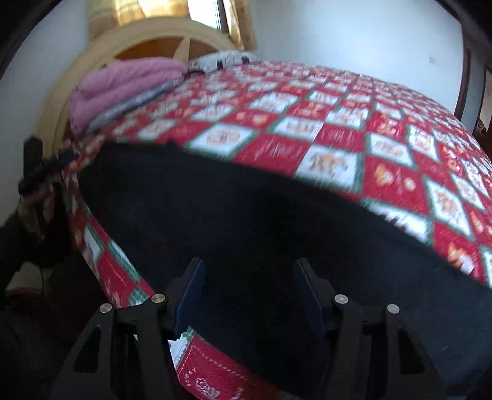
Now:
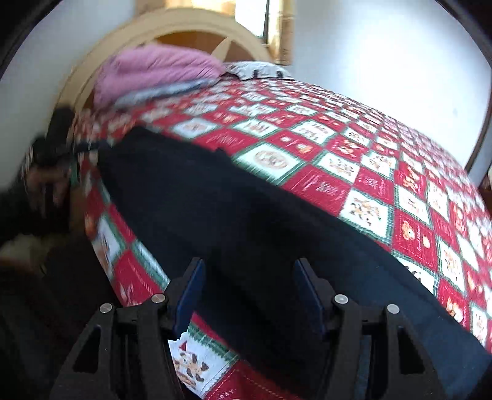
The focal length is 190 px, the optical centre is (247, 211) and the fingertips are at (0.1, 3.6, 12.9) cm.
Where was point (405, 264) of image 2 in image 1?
[381, 211]
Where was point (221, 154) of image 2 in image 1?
[172, 145]
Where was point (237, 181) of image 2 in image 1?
[190, 166]
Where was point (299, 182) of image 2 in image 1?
[251, 152]
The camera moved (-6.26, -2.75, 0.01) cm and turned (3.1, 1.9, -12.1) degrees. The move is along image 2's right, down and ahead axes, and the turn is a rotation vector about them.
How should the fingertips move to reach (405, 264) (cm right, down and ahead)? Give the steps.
In image 1: (381, 211)
Lens distortion: too large to triangulate
Depth by eye ~ 16.6 cm
Right of the camera ~ 19.5 cm
Down from the camera ~ 6.5 cm
Offset = (right, down, depth) - fingertips = (19.5, 6.5, 16.6) - (0.1, 3.6, 12.9) = (19.4, 2.9, 3.7) cm
Between the fingers? no
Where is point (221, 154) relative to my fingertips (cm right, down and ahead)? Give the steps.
In image 1: (172, 145)
Lens distortion: too large to triangulate
Depth by eye ~ 25.4 cm
Right of the camera ~ -3.7 cm
Down from the camera ~ -8.1 cm
Offset = (right, down, depth) - fingertips = (-3.7, -8.1, 25.4) - (0.1, 3.6, 12.9) = (-3.8, -11.7, 12.5) cm
Between the fingers? no
